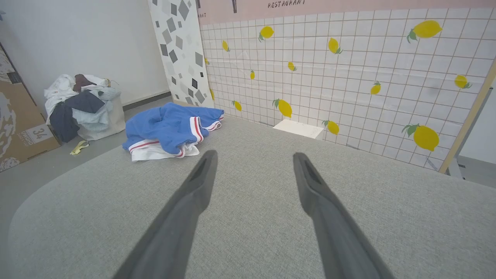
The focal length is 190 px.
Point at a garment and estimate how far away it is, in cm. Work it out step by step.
Location: (173, 126)
Endpoints: (126, 134), (220, 126)
Size in pixels = √((220 - 126)² + (134 - 126)²) = 94 px
Physical size ≈ 21.8 cm
Depth = focal length × physical size / size in pixels = 190 × 21.8 / 94 = 44.1 cm
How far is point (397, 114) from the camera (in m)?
0.70
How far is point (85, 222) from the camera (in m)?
0.27
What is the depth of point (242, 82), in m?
1.11
